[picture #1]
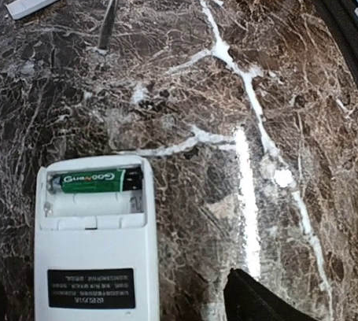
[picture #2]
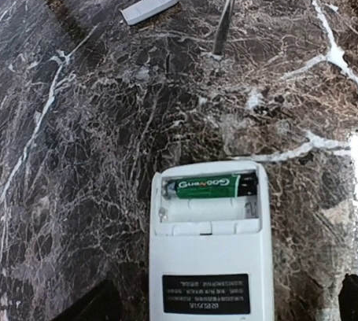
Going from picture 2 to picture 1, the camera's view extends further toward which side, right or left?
right

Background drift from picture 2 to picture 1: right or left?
left

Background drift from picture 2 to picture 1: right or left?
left

